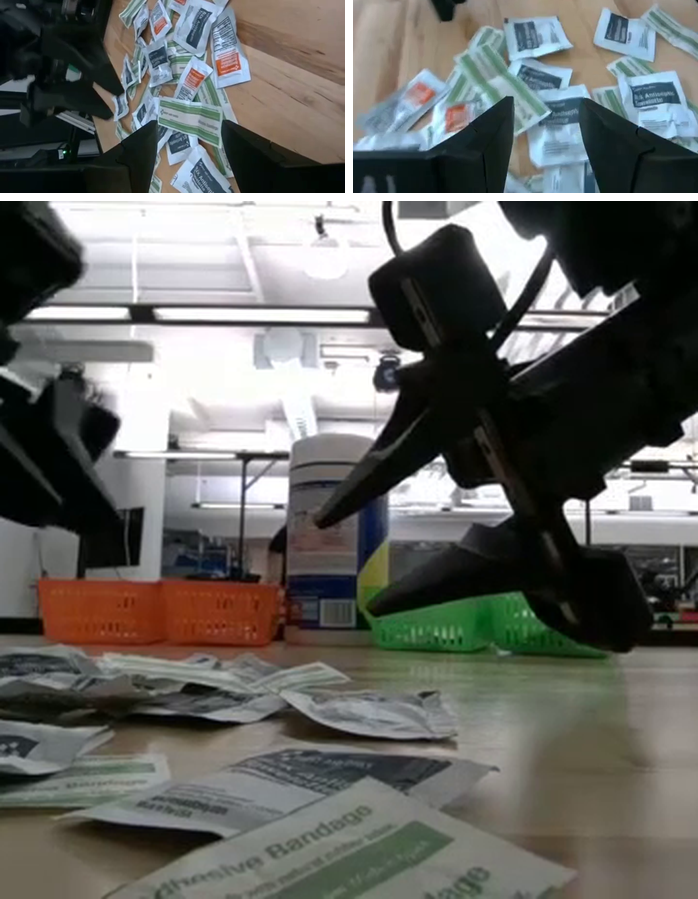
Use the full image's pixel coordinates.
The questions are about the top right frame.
How far must the end effector travel sideways and vertically to aim directly at the packets @ (x=536, y=36), in inches? Use a full sentence.
You point straight at the packets @ (x=536, y=36) after moving 0.2 inches left and 0.6 inches up.
How deep is the packets @ (x=536, y=36) relative to the fingertips, in the gripper's pointing direction, in inches? Use a full sentence.
The forward distance from the fingertips along the gripper's axis to the packets @ (x=536, y=36) is 4.4 inches.
